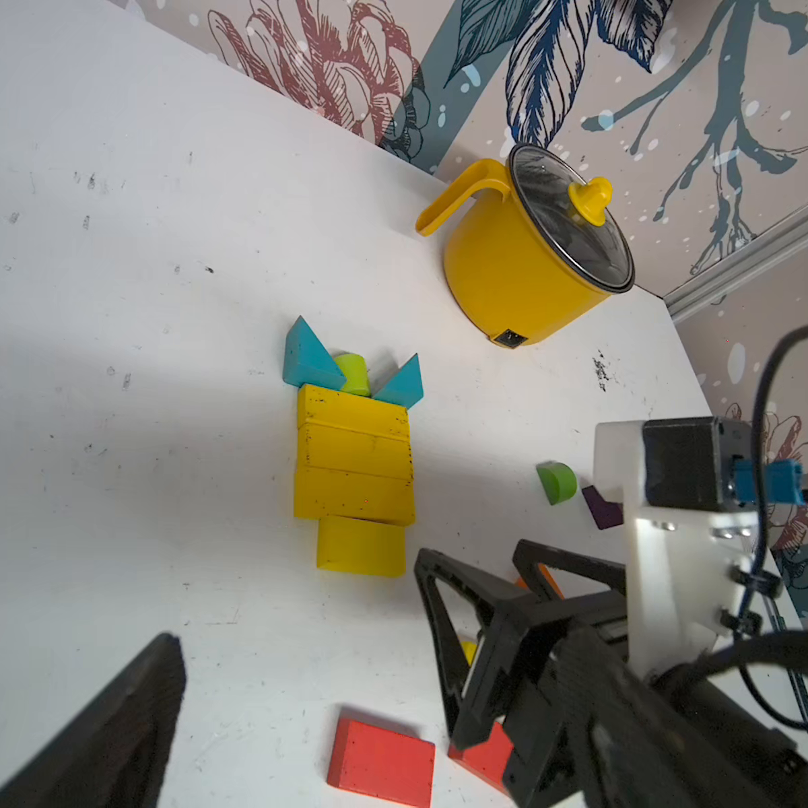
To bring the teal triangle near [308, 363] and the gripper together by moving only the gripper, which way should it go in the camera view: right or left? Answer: left
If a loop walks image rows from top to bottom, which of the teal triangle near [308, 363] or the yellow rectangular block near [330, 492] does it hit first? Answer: the teal triangle
